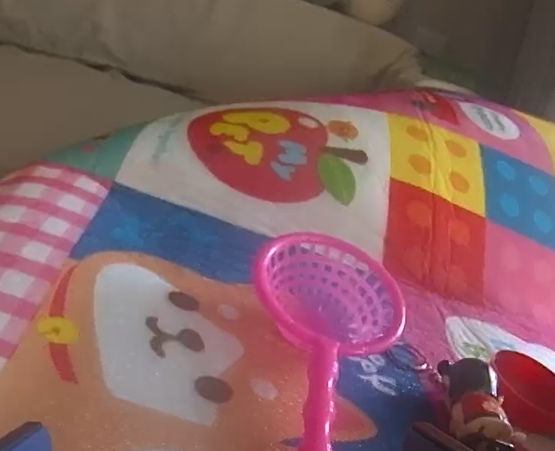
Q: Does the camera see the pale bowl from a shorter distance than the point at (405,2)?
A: not visible
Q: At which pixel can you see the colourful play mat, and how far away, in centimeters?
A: (149,218), 35.4cm
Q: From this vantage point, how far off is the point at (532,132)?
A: 60.6cm
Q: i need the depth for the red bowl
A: 29.7cm
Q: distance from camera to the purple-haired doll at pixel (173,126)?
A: can't see any purple-haired doll
